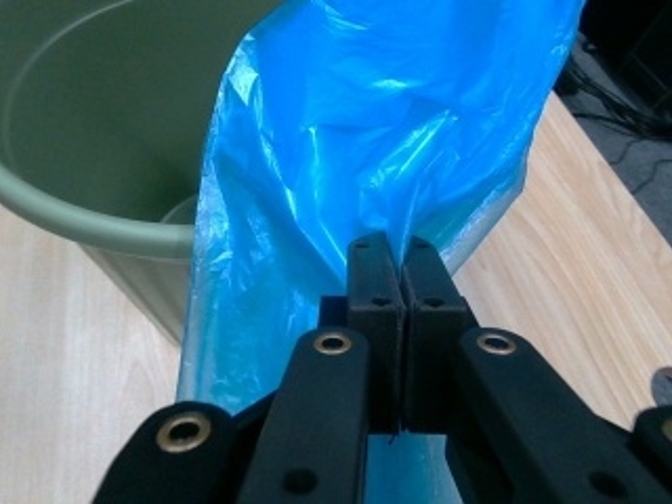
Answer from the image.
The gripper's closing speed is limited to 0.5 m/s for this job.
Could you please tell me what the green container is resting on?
The green container is on the light wood-grain surface.

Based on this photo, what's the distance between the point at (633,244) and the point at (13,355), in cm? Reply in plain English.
Looks like 51.5 cm.

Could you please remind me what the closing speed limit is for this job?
The closing speed limit is 0.5 m/s.

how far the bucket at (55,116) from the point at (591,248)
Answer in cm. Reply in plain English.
Straight line: 42.2 cm.

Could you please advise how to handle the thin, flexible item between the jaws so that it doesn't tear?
Grip firmly and move slowly.

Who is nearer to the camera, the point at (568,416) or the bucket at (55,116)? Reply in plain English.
That's the point at (568,416).

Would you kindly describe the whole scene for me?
A black gripper is pinching a shiny blue plastic bag above a light wood-grain surface. A green, round, open container stands on the left. Dark cables can be seen in the background at the upper right.

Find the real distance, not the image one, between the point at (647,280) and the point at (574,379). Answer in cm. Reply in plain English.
13.2 cm

